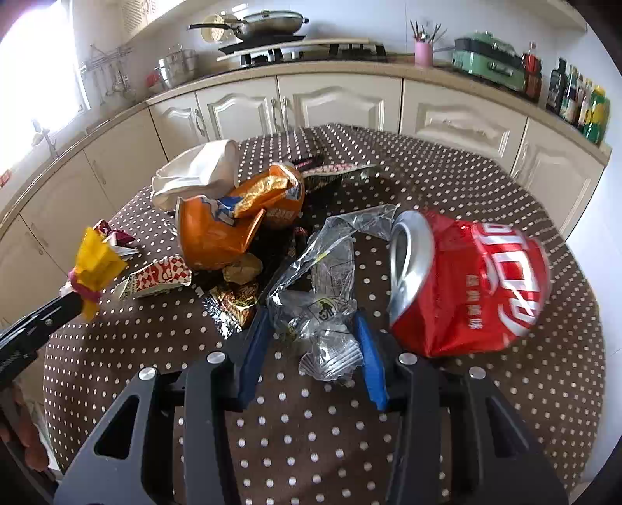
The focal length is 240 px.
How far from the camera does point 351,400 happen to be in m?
0.102

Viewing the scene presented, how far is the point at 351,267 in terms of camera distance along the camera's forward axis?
0.124 m

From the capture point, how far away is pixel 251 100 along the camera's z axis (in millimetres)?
731

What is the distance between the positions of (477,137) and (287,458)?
81.5 centimetres

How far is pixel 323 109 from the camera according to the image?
0.681m

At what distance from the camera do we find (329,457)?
8.2cm

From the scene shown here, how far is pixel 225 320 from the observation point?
5.36 inches

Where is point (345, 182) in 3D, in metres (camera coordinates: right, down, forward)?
(0.034, -0.068, 0.222)

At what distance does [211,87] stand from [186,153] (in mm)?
807

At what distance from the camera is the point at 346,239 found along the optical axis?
128 millimetres

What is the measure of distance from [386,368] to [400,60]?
1.128m

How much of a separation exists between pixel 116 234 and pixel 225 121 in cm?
86.7

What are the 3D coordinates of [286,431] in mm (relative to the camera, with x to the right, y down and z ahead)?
(-12, 87, 94)

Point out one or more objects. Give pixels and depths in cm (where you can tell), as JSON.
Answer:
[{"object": "red can", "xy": [470, 283], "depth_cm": 10.6}, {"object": "table", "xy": [545, 409]}, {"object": "orange bag", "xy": [218, 233], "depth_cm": 13.1}]

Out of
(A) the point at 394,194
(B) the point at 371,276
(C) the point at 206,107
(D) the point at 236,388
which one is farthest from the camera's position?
(C) the point at 206,107

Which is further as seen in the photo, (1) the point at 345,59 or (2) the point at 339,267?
(1) the point at 345,59

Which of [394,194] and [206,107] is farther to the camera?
[206,107]

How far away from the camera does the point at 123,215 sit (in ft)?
0.777
